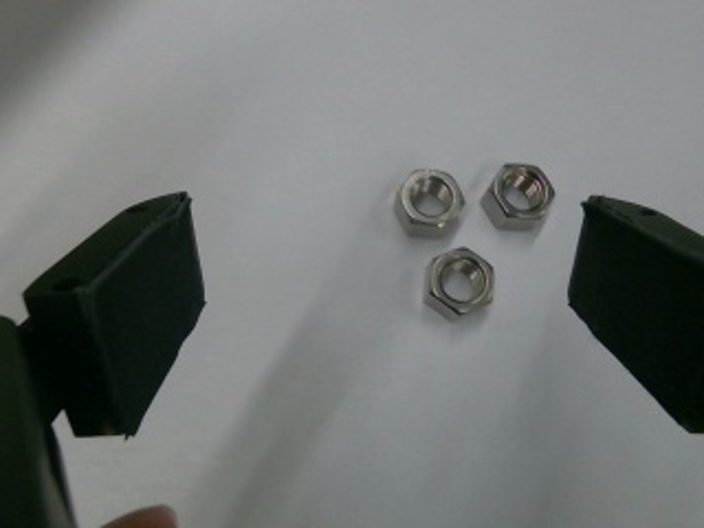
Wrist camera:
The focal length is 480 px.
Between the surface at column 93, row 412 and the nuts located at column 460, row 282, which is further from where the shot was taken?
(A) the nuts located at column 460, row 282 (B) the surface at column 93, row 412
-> (A) the nuts located at column 460, row 282
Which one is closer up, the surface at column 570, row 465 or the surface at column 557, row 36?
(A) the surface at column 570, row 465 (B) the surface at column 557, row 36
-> (A) the surface at column 570, row 465
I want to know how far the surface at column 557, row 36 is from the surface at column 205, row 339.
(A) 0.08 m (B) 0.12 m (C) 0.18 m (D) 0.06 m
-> (C) 0.18 m
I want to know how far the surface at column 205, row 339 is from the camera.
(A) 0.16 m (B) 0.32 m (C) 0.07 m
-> (A) 0.16 m
